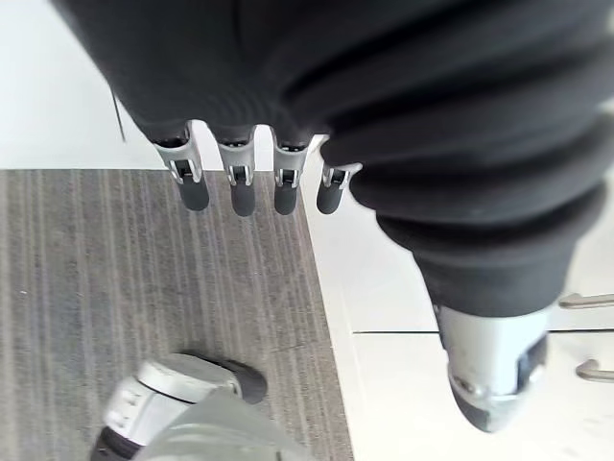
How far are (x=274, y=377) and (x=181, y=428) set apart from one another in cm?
43.7

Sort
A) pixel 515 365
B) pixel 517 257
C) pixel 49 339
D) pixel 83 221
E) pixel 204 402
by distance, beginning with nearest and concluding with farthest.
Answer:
pixel 517 257, pixel 515 365, pixel 204 402, pixel 49 339, pixel 83 221

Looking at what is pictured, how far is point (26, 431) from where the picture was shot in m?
0.44

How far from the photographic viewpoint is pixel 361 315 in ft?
1.98

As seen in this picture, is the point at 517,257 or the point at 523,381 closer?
the point at 517,257

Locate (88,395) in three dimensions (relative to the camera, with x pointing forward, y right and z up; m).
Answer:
(0.493, -0.384, -0.266)

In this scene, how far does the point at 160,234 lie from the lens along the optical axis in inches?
23.97

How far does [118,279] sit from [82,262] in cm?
6.7

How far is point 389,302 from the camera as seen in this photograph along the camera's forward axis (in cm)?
51.4

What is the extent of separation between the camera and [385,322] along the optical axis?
0.53 m

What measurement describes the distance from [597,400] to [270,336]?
0.54 m

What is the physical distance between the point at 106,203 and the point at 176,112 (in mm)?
633

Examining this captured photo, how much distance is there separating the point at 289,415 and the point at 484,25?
2.344 feet

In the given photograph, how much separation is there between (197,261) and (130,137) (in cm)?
26.2

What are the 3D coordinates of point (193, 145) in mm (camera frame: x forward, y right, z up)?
(118, -49, 38)

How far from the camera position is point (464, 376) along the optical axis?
90 mm

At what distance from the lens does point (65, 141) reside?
48.5cm

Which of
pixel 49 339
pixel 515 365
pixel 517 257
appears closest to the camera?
pixel 517 257

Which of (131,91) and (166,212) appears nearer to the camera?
(131,91)

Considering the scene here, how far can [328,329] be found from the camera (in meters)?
0.71

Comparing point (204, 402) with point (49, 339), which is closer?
point (204, 402)

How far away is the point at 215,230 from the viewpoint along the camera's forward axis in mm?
657

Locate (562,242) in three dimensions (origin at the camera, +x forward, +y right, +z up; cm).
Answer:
(6.2, 5.3, -0.1)
